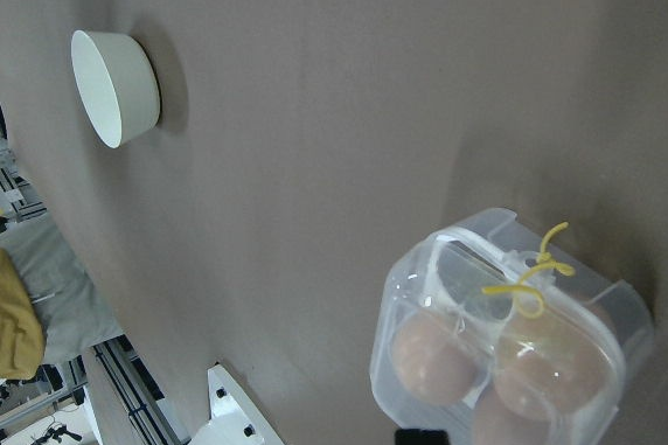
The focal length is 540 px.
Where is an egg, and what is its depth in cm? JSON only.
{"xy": [435, 364], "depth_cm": 24.4}
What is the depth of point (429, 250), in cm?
26.3
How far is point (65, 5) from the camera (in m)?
0.690
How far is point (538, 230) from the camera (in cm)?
25.2
